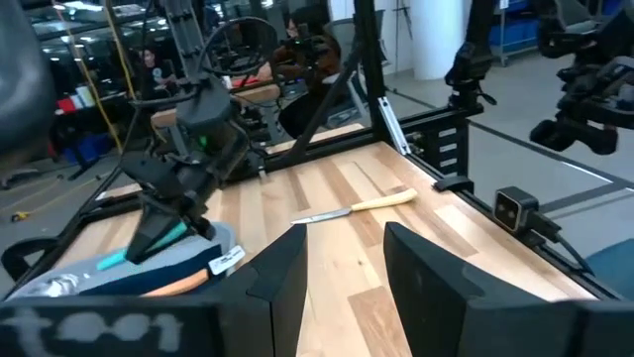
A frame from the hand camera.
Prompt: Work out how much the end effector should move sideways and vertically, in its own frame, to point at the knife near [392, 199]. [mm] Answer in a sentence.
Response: The alignment correction needed for the knife near [392, 199] in the tool frame is 113 millimeters to the right and 158 millimeters down.

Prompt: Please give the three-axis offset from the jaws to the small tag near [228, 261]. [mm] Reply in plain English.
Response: 139 millimeters to the left, 204 millimeters down and 289 millimeters forward in the hand's frame.

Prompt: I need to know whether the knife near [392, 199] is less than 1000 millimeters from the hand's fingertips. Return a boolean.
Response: True

